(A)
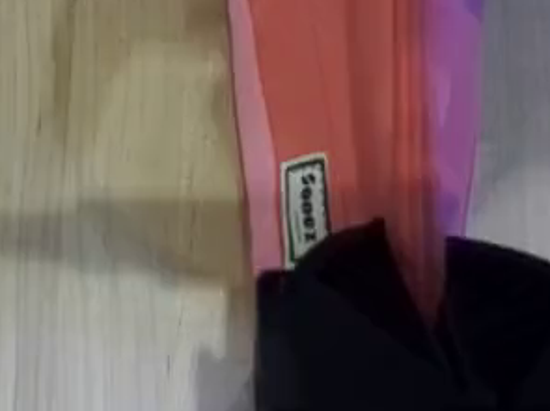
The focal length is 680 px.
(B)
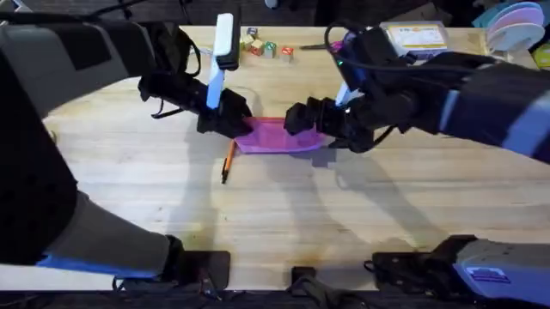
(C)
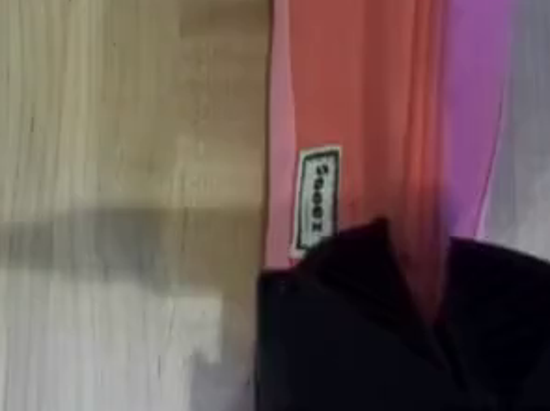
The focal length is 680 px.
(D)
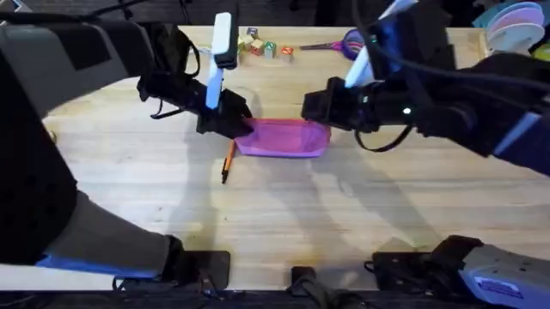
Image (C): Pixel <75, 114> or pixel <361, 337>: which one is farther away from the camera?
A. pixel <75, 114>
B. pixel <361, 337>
A
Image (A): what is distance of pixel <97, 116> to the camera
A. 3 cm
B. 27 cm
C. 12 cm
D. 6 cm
B
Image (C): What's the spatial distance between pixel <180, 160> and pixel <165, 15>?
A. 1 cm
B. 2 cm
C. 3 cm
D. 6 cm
D
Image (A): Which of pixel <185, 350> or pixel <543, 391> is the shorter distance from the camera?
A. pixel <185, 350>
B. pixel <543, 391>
B
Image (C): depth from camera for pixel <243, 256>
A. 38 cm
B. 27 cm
B
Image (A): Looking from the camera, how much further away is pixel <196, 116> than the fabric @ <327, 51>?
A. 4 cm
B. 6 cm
B
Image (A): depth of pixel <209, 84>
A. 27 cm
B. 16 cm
A
